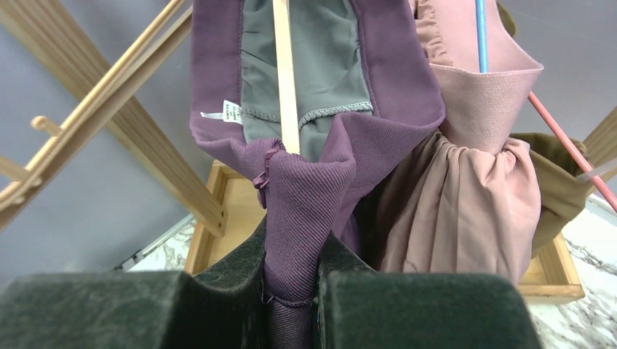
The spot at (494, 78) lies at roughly 152 mm from the camera.
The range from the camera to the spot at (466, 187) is 159 mm.
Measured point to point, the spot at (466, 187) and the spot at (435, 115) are 40 mm apart.
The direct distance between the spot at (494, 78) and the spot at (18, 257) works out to 632 mm.
